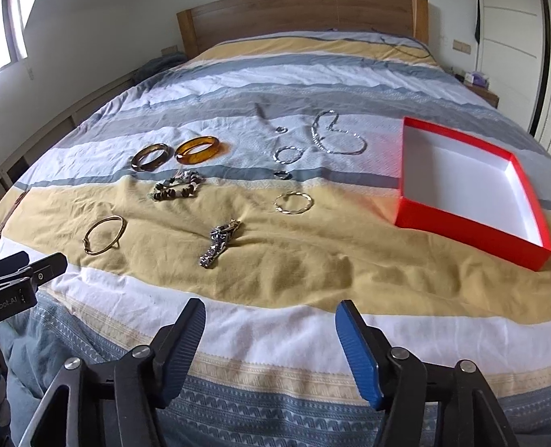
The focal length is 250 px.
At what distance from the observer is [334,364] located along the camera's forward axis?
0.141m

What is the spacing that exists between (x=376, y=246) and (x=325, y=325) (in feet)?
0.293

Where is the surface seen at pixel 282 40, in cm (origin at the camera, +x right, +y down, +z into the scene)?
(4.5, -107.1, 117.3)

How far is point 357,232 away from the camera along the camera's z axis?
0.226m

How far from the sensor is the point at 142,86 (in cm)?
101.6

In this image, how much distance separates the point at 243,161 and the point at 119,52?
6.639 ft

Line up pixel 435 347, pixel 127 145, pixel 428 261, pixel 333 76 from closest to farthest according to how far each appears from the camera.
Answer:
pixel 435 347, pixel 428 261, pixel 127 145, pixel 333 76

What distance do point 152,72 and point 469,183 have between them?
6.773ft

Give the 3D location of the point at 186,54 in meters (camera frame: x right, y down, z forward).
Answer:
(-0.711, -1.396, 1.604)

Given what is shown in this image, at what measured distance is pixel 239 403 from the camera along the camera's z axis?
5.19 inches

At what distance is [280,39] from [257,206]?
1.404 m

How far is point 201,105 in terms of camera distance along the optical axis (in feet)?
1.859

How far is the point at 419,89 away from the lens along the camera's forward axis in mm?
564

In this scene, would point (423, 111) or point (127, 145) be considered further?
point (127, 145)

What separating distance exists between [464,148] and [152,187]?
1.567 feet

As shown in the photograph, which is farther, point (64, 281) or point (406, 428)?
point (64, 281)

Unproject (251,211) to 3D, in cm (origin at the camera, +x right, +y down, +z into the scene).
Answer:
(-2.6, -1.3, 26.3)

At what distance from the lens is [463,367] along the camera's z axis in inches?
2.18

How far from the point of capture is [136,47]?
1471 millimetres

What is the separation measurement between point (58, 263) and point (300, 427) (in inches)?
8.82

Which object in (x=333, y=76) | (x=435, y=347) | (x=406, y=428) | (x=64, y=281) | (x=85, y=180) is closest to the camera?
(x=406, y=428)

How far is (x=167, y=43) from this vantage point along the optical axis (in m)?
1.575

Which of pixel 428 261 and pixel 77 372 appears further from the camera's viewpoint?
pixel 428 261
